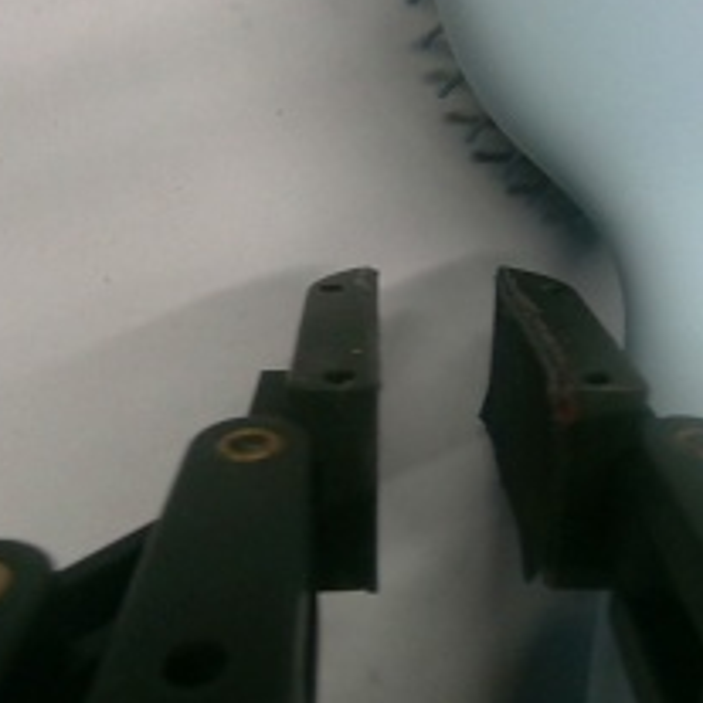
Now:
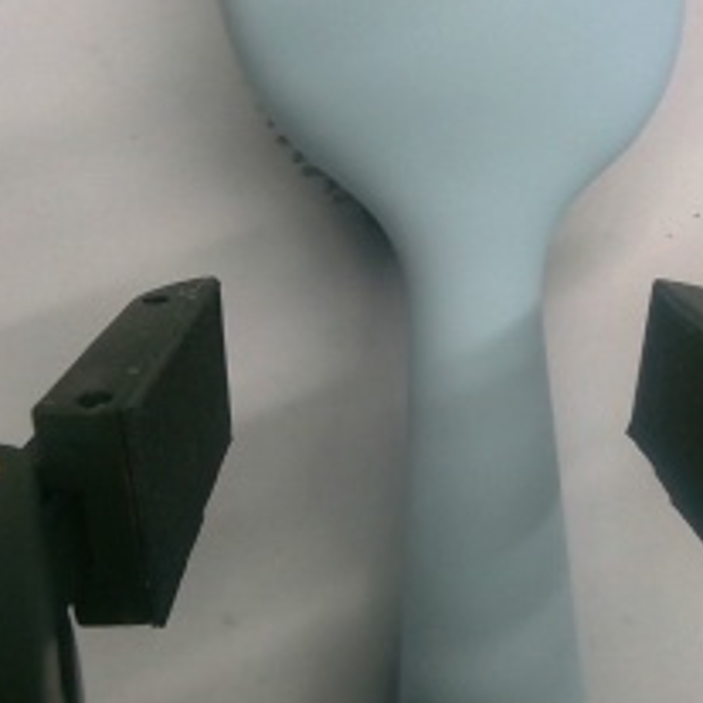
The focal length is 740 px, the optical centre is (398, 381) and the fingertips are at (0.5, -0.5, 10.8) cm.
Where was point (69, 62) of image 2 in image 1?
[208, 23]
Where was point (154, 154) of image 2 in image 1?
[305, 130]
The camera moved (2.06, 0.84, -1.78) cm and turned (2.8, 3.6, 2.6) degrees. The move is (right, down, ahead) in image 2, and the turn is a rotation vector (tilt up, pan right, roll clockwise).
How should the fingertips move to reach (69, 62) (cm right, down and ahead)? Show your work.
Match in image 1: (208, 23)
Lens distortion: small
Without the rotation = (208, 23) rotated by (-2.8, -3.6, -2.6) degrees = (147, 70)
Disparity in x = 147 - 69 = 78 px
Pixels from centre = 147 - 398 = -251 px
Depth = (focal length * move right - pixels from centre * move ahead) / disparity = (740 * 2.06 - (-251) * (-1.78)) / 78 = (1524.4 - 446.78) / 78 = 1077.62 / 78 = 13.8 cm
Right of the camera = (x - centre x) * depth / focal length = (69 - 398) * 13.8 / 740 = -6.1 cm
Down from the camera = (y - centre y) * depth / focal length = (62 - 381) * 13.8 / 740 = -5.9 cm
Offset = (right, down, depth) - fingertips = (-6.1, -5.9, 13.8) - (0.5, -0.5, 10.8) = (-6.6, -5.4, 3.0) cm
Would closing now pinch that exact spot? no
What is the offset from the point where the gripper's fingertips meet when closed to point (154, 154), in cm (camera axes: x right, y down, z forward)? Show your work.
Match in image 1: (305, 130)
Lens distortion: small
Without the rotation = (305, 130) rotated by (-2.8, -3.6, -2.6) degrees = (249, 173)
Disparity in x = 249 - 154 = 95 px
Pixels from centre = 249 - 398 = -149 px
Depth = (focal length * move right - pixels from centre * move ahead) / disparity = (740 * 2.06 - (-149) * (-1.78)) / 95 = (1524.4 - 265.22) / 95 = 1259.18 / 95 = 13.3 cm
Right of the camera = (x - centre x) * depth / focal length = (154 - 398) * 13.3 / 740 = -4.4 cm
Down from the camera = (y - centre y) * depth / focal length = (154 - 381) * 13.3 / 740 = -4.1 cm
Offset = (right, down, depth) - fingertips = (-4.4, -4.1, 13.3) - (0.5, -0.5, 10.8) = (-4.9, -3.6, 2.5) cm
Would closing now pinch that exact spot? no
